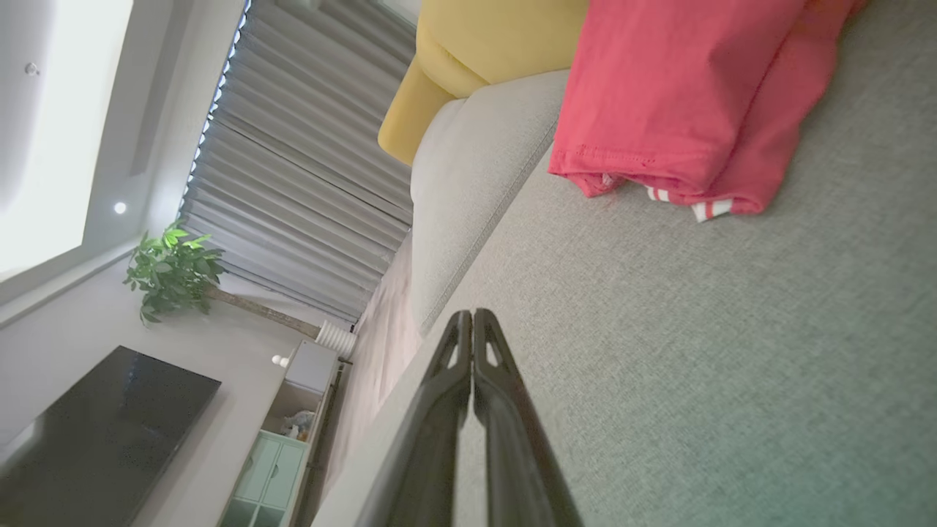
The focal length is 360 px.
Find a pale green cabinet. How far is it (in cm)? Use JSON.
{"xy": [285, 447], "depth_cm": 220.6}
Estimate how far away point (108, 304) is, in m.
2.659
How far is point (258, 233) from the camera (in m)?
3.582
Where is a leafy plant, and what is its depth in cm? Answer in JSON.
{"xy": [171, 267], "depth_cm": 277.9}
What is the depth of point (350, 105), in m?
3.178
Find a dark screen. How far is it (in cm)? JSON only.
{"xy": [94, 432], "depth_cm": 190.2}
